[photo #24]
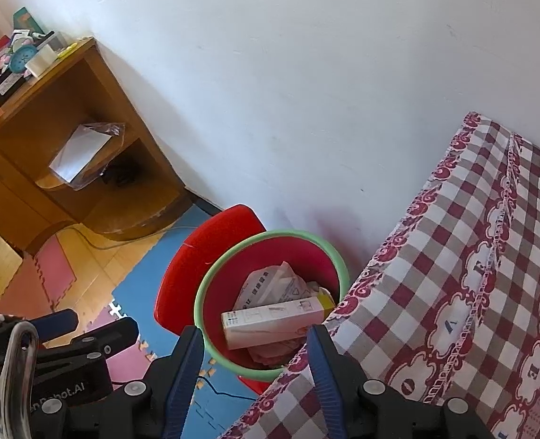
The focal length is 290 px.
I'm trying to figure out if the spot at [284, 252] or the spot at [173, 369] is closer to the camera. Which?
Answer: The spot at [173, 369], it seems.
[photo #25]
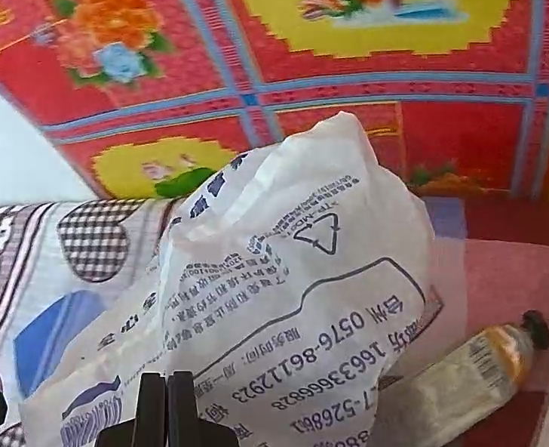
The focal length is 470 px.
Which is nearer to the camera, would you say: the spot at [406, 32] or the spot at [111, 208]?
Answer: The spot at [406, 32] is the nearer one.
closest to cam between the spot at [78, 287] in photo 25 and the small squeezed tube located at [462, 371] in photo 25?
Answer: The small squeezed tube located at [462, 371] in photo 25 sits closer.
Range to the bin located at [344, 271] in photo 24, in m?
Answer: About 0.398 meters from the camera.
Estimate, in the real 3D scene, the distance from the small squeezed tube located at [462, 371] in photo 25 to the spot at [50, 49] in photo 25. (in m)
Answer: 0.258 meters
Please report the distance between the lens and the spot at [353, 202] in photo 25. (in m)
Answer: About 0.133 meters from the camera.
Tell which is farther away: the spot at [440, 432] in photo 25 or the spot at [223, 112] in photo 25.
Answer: Looks like the spot at [223, 112] in photo 25.
